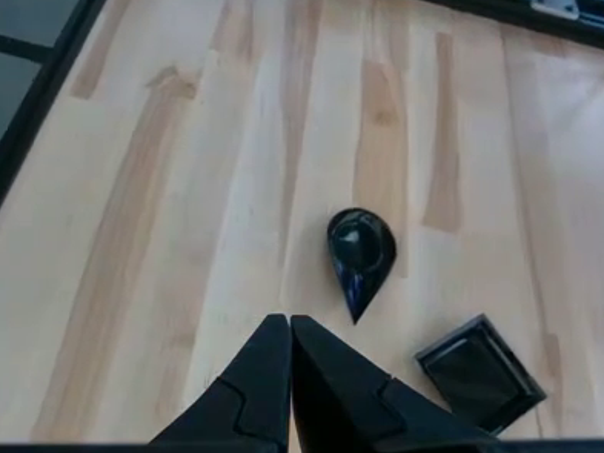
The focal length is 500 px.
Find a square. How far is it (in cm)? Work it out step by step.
Location: (481, 372)
Endpoints: (449, 337), (512, 421)
Size in pixels = sqrt((512 - 449)**2 + (421 - 337)**2) = 105 px
Actual size ~ 6.0 cm
Depth = focal length * actual size / size in pixels = 500 * 6.0 / 105 = 28.6 cm
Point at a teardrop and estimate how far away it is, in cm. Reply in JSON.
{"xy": [360, 260], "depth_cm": 32.9}
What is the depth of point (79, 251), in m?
0.31
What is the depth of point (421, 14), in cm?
49.6
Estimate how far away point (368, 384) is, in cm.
7.3
